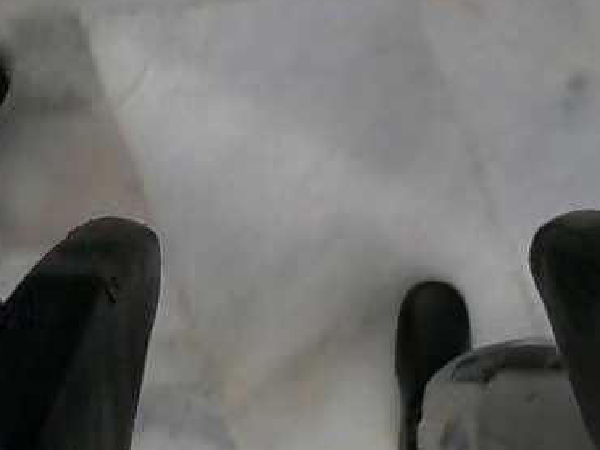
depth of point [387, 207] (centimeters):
63.7
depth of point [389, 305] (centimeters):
63.5
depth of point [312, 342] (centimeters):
64.1
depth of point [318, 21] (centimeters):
64.5
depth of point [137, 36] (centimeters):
66.1
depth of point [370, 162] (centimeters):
63.9
